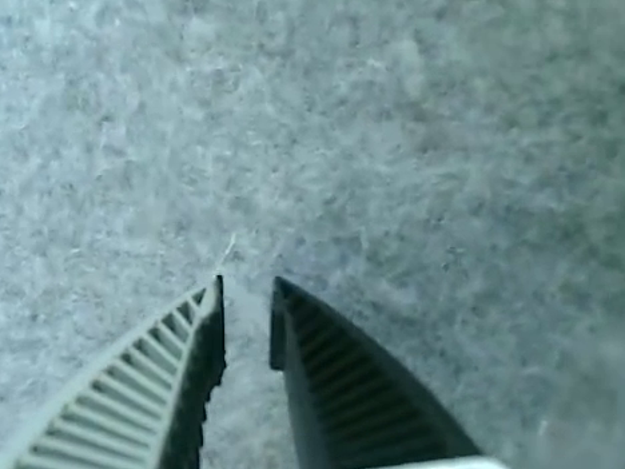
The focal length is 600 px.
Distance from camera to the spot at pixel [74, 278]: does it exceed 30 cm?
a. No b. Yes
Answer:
a
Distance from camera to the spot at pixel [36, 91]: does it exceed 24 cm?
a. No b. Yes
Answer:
a
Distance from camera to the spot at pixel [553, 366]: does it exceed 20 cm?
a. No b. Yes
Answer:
a
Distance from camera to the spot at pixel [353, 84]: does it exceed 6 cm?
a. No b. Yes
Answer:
b
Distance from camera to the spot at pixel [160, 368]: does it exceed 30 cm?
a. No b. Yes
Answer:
a
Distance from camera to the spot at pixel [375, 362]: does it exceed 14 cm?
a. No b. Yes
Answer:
a
